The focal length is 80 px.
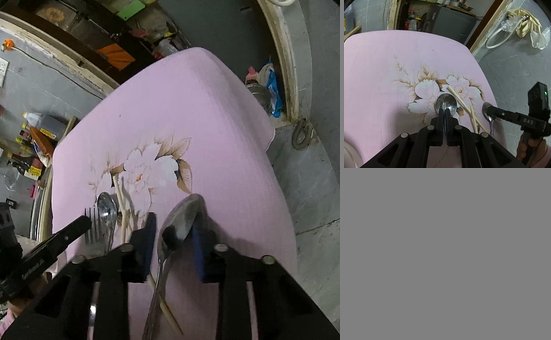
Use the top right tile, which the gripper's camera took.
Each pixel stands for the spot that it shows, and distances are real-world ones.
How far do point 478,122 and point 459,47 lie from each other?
25.6 cm

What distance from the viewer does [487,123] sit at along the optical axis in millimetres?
165

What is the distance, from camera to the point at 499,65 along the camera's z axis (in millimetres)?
619

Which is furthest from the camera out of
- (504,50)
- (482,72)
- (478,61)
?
(478,61)

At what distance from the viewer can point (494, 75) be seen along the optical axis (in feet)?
2.231

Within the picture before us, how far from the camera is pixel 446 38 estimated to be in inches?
11.34

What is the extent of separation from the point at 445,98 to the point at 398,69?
117mm

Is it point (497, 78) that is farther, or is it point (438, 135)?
point (497, 78)

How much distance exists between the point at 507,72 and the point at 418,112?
0.697 m

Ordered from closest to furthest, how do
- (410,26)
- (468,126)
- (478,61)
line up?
(468,126), (478,61), (410,26)

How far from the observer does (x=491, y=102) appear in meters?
0.213

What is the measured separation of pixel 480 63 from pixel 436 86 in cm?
78.9

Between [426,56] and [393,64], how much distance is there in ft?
0.289

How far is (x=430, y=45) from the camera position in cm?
23.4

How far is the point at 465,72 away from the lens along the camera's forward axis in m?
0.234

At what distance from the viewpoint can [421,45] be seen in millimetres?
219

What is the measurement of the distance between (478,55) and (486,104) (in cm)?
70.4

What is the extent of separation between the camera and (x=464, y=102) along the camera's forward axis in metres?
0.178

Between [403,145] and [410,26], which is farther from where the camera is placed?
[410,26]

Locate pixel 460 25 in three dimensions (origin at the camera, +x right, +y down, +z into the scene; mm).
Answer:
(155, -692, 812)

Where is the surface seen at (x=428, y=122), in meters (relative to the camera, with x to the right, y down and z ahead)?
(-0.031, 0.063, 0.125)

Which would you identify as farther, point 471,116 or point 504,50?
point 504,50

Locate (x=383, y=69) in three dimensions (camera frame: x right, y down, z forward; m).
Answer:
(-0.135, -0.033, 0.141)
